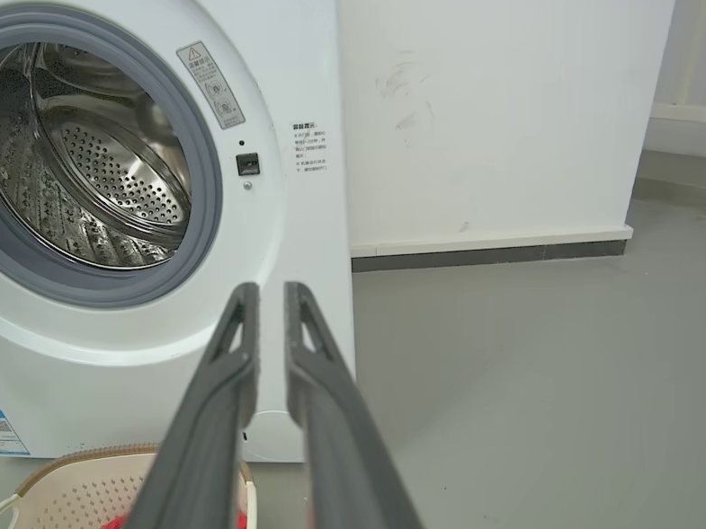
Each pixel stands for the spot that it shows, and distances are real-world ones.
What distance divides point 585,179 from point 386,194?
447 millimetres

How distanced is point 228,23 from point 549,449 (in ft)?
2.406

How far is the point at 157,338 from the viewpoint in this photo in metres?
0.553

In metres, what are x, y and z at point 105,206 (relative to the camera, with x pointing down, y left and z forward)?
(-0.121, 0.503, 0.838)

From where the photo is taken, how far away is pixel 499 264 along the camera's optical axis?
1212mm

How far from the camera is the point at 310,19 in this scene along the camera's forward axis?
0.377 meters

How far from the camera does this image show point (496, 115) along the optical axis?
1038mm

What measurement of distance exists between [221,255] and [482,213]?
794mm

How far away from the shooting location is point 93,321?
536 mm

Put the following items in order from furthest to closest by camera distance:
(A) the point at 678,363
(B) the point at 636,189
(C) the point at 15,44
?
(B) the point at 636,189
(A) the point at 678,363
(C) the point at 15,44

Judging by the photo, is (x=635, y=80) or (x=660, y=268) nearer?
(x=635, y=80)

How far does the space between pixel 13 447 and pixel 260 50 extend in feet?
2.403

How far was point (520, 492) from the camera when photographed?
0.676m

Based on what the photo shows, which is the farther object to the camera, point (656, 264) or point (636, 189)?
point (636, 189)

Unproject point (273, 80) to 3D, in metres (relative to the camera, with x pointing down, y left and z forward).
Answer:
(-0.166, 0.071, 0.398)

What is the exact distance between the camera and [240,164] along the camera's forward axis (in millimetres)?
451

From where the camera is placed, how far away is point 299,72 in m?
0.396

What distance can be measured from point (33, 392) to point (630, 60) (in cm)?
126.3

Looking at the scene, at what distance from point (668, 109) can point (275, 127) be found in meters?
1.550

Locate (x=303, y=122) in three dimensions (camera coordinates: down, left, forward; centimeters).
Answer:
(-13.3, 4.7, 41.8)

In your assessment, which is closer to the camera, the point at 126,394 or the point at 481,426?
the point at 126,394

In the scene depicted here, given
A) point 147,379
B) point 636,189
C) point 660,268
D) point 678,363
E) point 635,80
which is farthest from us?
point 636,189

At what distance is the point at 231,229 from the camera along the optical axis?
0.488m
